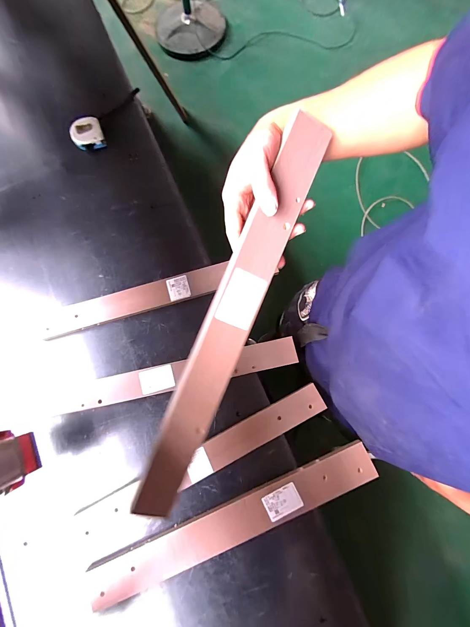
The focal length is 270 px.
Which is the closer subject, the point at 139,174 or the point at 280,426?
the point at 280,426

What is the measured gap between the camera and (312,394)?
489 mm

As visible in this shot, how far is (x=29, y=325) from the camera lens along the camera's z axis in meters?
0.56

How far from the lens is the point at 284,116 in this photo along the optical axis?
308 millimetres

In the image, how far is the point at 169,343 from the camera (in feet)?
1.75

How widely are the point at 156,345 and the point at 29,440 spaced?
0.24m

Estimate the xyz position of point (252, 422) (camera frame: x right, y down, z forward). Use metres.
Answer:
(0.032, 0.192, 0.482)

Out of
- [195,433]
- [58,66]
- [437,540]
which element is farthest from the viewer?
[437,540]

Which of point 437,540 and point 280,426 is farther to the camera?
point 437,540

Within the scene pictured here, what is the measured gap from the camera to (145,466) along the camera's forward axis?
486mm

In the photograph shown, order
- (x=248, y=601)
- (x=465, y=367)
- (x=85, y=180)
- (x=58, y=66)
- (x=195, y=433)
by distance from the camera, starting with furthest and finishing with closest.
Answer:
(x=58, y=66)
(x=85, y=180)
(x=248, y=601)
(x=195, y=433)
(x=465, y=367)

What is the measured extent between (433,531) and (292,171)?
1.65 m

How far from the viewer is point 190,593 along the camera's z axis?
0.45 m

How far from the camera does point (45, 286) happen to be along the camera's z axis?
1.845ft

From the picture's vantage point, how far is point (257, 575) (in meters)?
0.46

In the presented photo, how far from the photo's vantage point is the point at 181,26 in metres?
1.86

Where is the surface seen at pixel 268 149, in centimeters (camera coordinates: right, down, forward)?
(3.3, -16.4, 27.3)

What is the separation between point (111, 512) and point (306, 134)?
2.073 feet

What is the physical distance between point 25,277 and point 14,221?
0.434 feet

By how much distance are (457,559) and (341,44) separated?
9.497ft

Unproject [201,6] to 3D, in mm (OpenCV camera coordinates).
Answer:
(-241, -2207, 1963)

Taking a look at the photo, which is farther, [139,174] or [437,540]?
[437,540]

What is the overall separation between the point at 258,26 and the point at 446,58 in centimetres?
248.8
